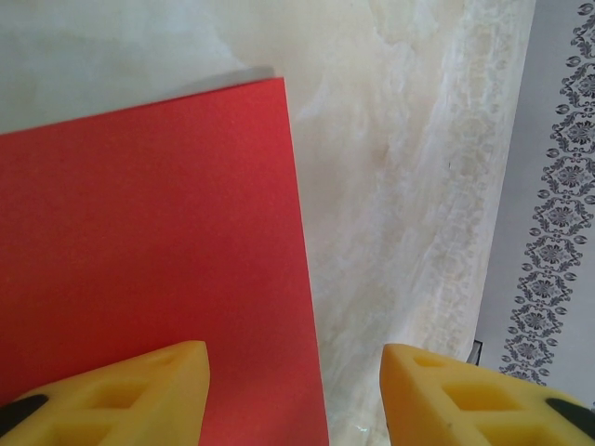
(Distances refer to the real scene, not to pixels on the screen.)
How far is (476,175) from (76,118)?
34.6cm

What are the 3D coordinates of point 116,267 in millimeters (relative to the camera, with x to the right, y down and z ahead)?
(-35, 8, 73)

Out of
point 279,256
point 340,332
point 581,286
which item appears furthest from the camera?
point 581,286

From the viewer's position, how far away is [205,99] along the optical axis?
3.23 inches

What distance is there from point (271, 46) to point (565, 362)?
0.711m

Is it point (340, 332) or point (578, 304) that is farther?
point (578, 304)

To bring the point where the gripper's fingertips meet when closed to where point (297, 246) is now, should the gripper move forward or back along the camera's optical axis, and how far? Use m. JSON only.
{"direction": "forward", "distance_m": 0.026}

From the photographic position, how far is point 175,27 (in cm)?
7.5

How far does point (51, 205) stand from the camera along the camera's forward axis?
0.062 m

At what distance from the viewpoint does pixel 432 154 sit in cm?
22.6

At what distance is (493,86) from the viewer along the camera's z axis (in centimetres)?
32.1

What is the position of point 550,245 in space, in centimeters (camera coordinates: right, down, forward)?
(39.2, 3.0, 54.7)

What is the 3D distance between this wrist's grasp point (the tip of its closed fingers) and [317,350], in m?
0.054

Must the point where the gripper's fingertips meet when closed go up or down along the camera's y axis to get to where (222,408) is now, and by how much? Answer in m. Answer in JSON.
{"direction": "down", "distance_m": 0.020}

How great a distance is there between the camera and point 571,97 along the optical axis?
1.583 ft

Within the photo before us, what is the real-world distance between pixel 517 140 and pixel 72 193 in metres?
0.605

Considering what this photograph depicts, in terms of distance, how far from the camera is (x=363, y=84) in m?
0.142

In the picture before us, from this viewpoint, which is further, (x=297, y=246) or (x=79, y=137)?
(x=297, y=246)

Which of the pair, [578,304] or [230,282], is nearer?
[230,282]

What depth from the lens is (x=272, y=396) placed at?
12.5 centimetres

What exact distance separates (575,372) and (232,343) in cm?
69.7

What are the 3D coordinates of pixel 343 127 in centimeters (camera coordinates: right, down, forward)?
(1.9, -3.7, 13.6)

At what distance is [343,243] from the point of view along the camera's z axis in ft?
0.509

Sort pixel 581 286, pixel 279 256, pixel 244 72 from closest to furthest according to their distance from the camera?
1. pixel 244 72
2. pixel 279 256
3. pixel 581 286

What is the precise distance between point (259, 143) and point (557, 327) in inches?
26.29

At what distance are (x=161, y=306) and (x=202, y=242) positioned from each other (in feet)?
0.057

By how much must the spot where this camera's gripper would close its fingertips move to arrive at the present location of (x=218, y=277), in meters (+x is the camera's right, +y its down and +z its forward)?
(-0.020, -0.021, 0.001)
